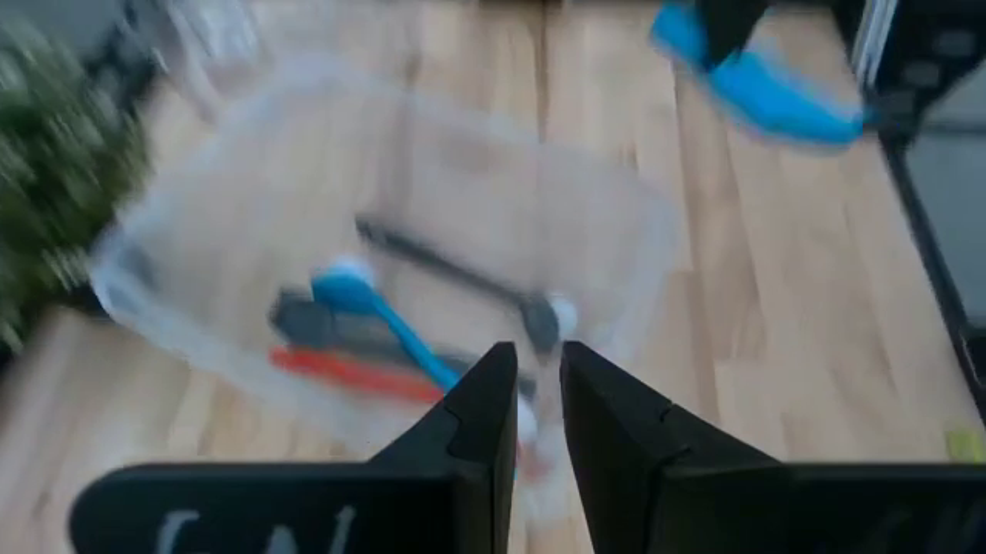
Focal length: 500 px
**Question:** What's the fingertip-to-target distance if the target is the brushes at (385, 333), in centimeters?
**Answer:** Close to 28.5 centimeters.

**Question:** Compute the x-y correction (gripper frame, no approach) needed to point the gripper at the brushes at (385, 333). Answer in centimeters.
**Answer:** Move the gripper 9.5 centimeters left and 11.0 centimeters down.

